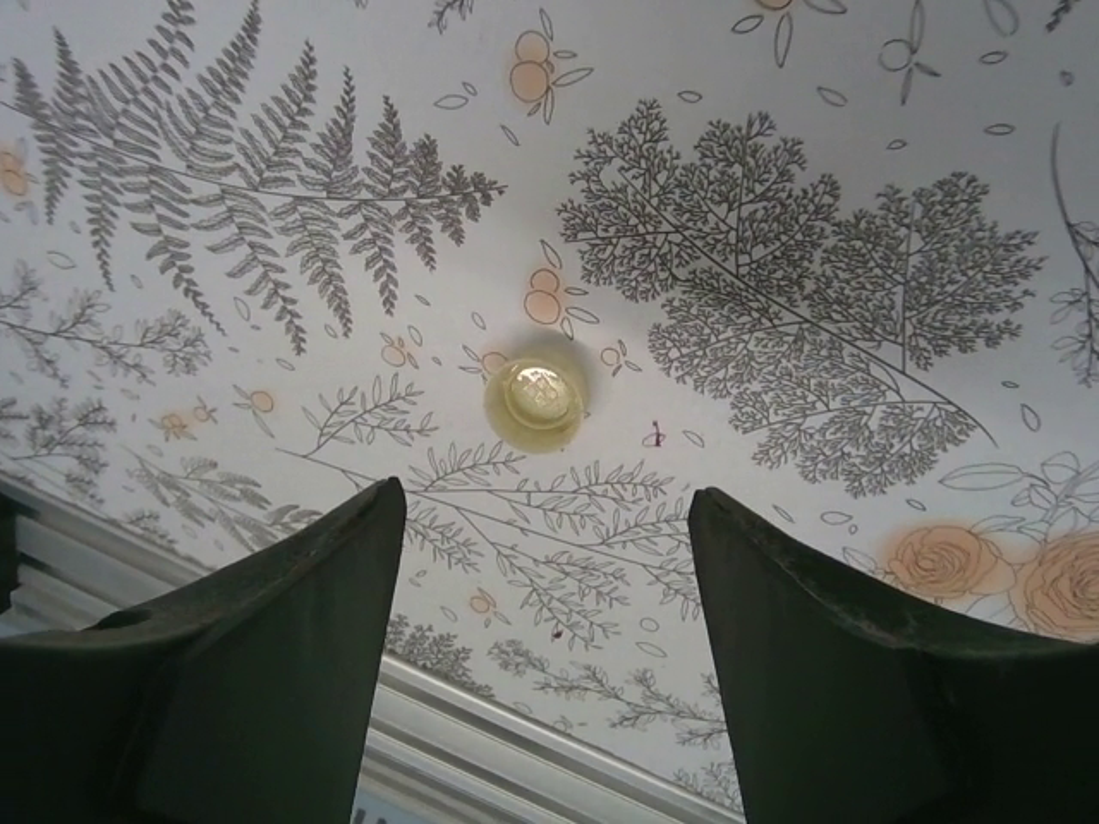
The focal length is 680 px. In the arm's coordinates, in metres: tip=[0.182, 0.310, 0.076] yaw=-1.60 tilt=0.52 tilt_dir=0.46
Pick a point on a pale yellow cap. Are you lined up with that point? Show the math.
Pale yellow cap: pixel (538, 395)
Going straight down, the gripper lands at: (601, 393)
Error right in the picture ≈ -0.019 m
Error up in the picture ≈ -0.001 m
Picture right, in the arm's axes = (cos(yaw), sin(yaw)) = (cos(-1.60), sin(-1.60)) = (-0.029, -1.000)
Picture up, in the arm's axes = (-sin(yaw), cos(yaw)) = (1.000, -0.029)
Move = error right × picture right + error up × picture up = -0.019 × (-0.029, -1.000) + (-0.001) × (1.000, -0.029) = (0.000, 0.019) m
New position = tip + move = (0.182, 0.310) + (0.000, 0.019) = (0.182, 0.329) m
Length of the move = √(0.000² + 0.019²) = 0.019 m
Lined up (within 0.02 m)? 0.019 < 0.02, so yes
